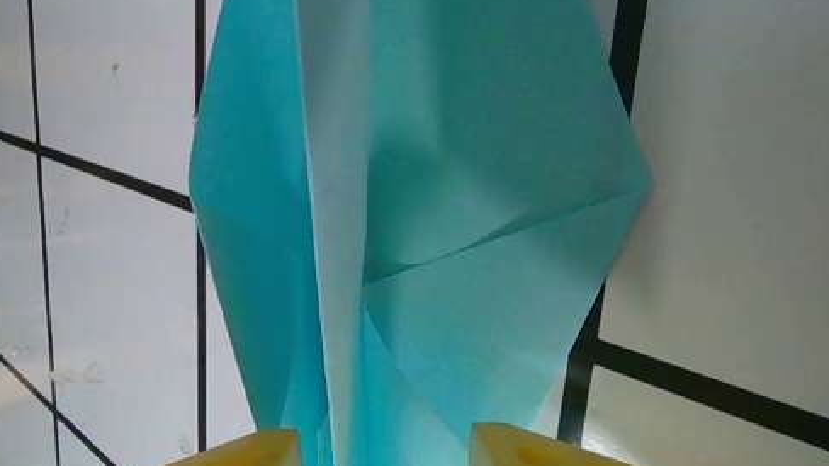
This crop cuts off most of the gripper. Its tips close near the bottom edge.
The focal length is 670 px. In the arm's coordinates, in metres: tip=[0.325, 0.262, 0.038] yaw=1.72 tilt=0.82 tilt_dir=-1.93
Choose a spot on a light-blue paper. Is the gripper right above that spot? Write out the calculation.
Light-blue paper: pixel (420, 179)
Going straight down, the gripper lands at: (466, 417)
Error right in the image ≈ -0.006 m
Error up in the image ≈ 0.037 m
Image right, in the arm's axes = (cos(yaw), sin(yaw)) = (cos(1.72), sin(1.72)) = (-0.149, 0.989)
Image up, in the arm's axes = (-sin(yaw), cos(yaw)) = (-0.989, -0.149)
Move = error right × image right + error up × image up = -0.006 × (-0.149, 0.989) + 0.037 × (-0.989, -0.149) = (-0.036, -0.011) m
Goal = tip + move = (0.325, 0.262) + (-0.036, -0.011) = (0.289, 0.251) m
Distance to move = √((-0.036)² + (-0.011)²) = 0.038 m
Lined up (within 0.02 m)? 0.038 ≥ 0.02, so no
